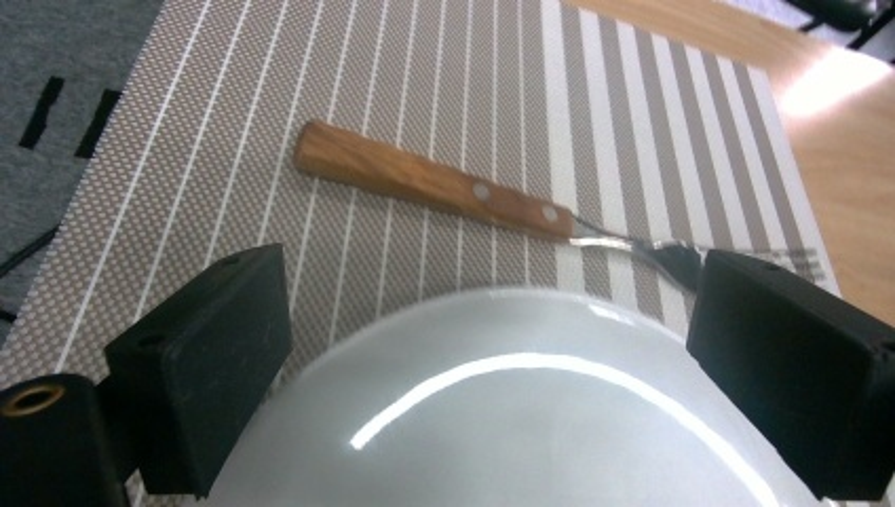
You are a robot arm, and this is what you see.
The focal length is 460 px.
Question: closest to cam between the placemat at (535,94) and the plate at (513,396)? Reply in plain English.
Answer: The plate is closer to the camera.

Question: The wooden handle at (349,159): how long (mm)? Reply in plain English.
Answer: It comes to about 102 millimeters.

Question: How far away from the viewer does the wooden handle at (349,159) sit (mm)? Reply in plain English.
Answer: About 148 millimeters from the camera.

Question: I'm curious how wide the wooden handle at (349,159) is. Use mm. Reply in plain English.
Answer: Around 14 millimeters, I'd say.

